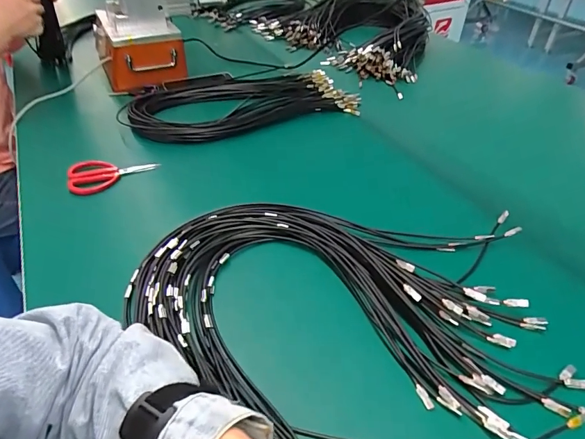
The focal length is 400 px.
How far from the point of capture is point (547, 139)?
1161mm

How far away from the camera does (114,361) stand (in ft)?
0.989

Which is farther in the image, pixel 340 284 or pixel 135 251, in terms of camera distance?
pixel 135 251

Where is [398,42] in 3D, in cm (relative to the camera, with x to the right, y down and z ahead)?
(27.9, -46.7, 105.9)

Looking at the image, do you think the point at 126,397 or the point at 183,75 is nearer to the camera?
the point at 126,397

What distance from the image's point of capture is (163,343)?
0.331 meters

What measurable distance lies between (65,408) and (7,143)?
2.637 feet

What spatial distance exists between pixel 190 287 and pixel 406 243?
29.5 centimetres

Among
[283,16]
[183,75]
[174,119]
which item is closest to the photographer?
[174,119]

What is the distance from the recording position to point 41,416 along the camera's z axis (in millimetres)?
278

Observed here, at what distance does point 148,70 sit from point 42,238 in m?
0.452

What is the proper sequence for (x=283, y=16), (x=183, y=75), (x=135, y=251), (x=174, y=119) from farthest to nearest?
1. (x=283, y=16)
2. (x=183, y=75)
3. (x=135, y=251)
4. (x=174, y=119)

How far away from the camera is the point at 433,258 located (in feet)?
1.819

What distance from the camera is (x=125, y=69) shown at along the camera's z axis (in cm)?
90.2

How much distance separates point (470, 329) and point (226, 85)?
29.16 inches

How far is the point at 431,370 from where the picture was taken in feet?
1.337

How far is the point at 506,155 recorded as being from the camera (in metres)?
1.195

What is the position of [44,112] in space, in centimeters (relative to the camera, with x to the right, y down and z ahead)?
(-56.1, -24.3, 90.9)

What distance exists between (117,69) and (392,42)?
2.280 feet

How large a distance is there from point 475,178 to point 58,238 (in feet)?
3.415

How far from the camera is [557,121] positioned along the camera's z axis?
1.153 meters

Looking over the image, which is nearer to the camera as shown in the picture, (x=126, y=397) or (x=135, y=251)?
(x=126, y=397)

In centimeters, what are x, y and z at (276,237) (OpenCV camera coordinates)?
(-2.3, 2.5, 55.5)
